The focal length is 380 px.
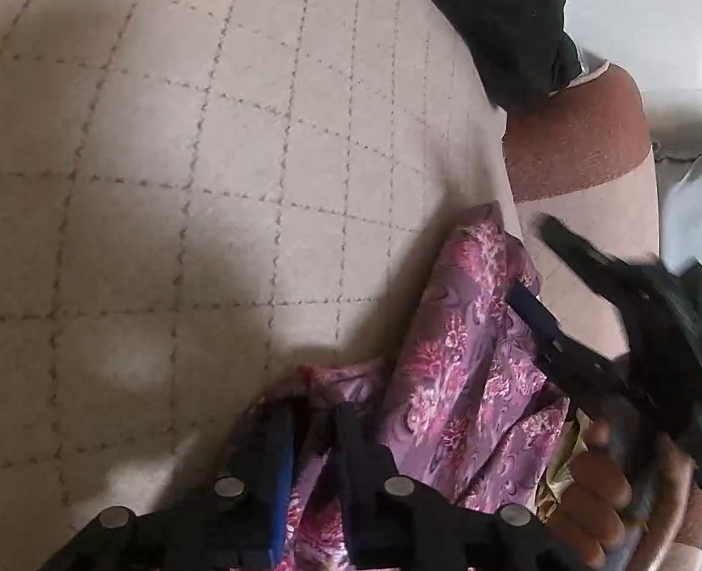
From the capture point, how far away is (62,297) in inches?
2.89

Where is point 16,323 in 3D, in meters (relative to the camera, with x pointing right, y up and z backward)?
(-0.079, -0.007, -0.063)

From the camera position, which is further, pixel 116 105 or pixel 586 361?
pixel 586 361

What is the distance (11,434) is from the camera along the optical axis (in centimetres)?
5.9

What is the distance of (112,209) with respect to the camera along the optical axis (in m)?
0.08

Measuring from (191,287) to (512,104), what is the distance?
31.0 cm

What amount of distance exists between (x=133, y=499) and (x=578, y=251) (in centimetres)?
21.5

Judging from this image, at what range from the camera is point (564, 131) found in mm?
346

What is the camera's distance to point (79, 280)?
77 mm

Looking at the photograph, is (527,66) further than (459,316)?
Yes

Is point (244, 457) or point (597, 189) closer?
point (244, 457)

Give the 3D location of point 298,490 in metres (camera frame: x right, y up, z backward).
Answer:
(-0.017, -0.070, -0.114)

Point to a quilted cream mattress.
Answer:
(194, 147)

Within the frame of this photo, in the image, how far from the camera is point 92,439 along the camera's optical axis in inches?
3.02

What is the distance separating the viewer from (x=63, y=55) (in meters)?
0.07

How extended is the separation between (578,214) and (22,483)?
0.49m

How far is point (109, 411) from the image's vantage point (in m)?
0.08
